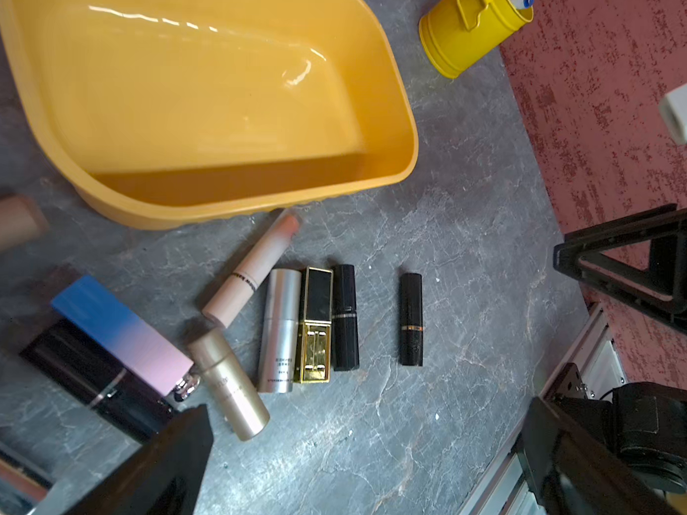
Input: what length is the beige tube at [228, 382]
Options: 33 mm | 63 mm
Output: 63 mm
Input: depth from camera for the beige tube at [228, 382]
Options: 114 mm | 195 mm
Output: 195 mm
